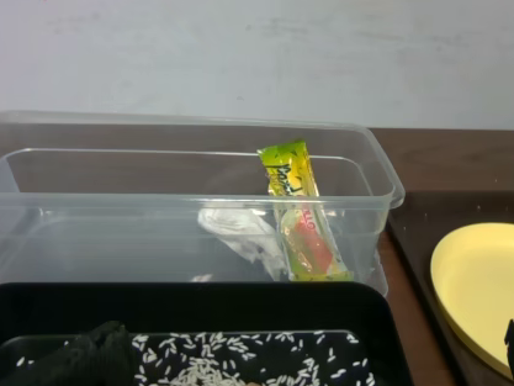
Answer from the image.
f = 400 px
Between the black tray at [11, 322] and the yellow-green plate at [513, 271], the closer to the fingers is the black tray.
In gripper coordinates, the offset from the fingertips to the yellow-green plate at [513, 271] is 180 mm right, 149 mm down and 228 mm forward.
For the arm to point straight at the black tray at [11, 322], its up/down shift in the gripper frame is 114 mm down.
